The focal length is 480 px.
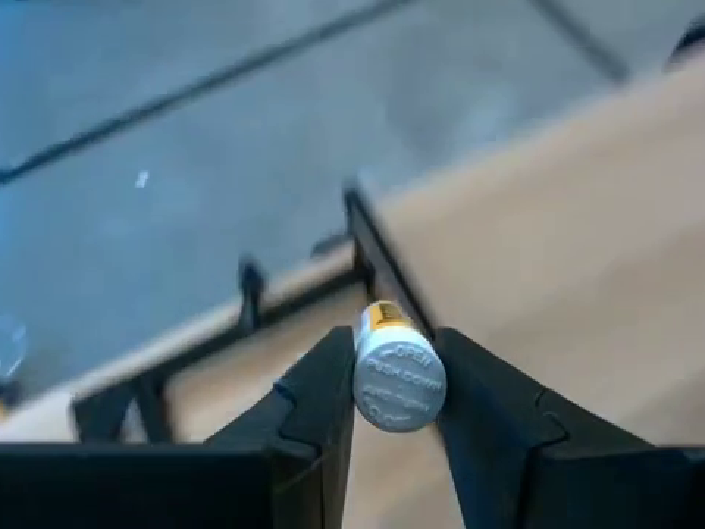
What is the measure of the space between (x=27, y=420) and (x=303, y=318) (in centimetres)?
28.9

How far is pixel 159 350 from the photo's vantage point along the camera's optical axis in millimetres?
459

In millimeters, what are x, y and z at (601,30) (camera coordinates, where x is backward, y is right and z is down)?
(-1651, 875, -824)

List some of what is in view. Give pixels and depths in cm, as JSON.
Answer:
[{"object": "small white-capped bottle", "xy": [398, 385], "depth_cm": 8.6}]

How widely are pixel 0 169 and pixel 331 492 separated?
6.839 feet

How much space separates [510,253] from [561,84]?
1.511m

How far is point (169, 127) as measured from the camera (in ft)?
5.543

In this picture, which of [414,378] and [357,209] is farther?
[357,209]

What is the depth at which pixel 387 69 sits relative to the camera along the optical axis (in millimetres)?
1683

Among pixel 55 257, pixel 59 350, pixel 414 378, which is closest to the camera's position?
pixel 414 378

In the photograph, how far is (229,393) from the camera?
1.475ft

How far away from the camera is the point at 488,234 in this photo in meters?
0.321

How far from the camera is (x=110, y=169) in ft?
5.366

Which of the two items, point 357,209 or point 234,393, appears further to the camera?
point 234,393

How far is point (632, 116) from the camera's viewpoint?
34.3cm

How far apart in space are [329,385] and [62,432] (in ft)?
1.610

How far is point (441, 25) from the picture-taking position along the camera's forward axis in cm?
174.6

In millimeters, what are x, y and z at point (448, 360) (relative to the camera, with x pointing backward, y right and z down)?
(-90, 18, 18)
